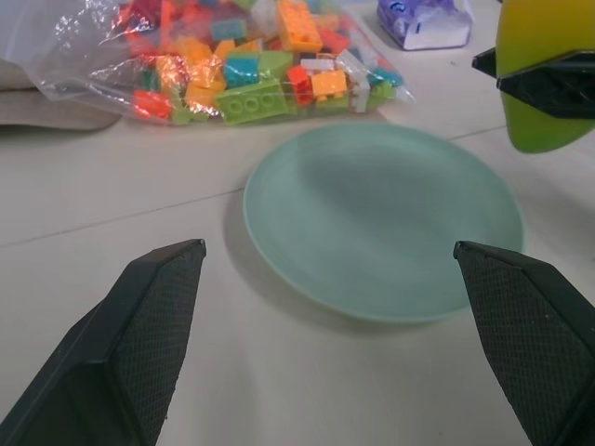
Question: Could you check if the surface at (304, 345) is closer to the camera than 330 millimeters? Return a boolean.
Answer: true

Question: distance camera the surface at (255, 300)
I need it in millimetres.
Answer: 220 millimeters

Question: In this image, which is closer: the surface at (371, 204) or the surface at (445, 130)?
Answer: the surface at (371, 204)

Question: Please give distance of the surface at (87, 124) from the surface at (575, 108). I need it in millimetres.
Answer: 357 millimeters

Question: Please give distance of the surface at (371, 204) from the surface at (445, 130). I need it in millimetres.
Answer: 142 millimeters

Question: In terms of depth, which comes first from the camera: the surface at (575, 108) or the surface at (165, 148)?
Answer: the surface at (575, 108)

